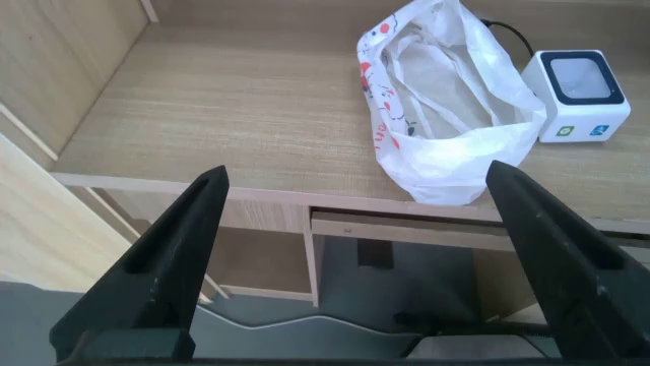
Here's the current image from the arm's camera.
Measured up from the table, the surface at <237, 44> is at 0.0 cm.
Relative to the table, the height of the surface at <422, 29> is 3.1 cm.
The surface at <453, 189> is 3.6 cm above the table.
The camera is 33.8 cm above the table.
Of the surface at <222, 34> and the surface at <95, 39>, the surface at <95, 39> is higher.
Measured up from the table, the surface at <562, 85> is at 6.3 cm.
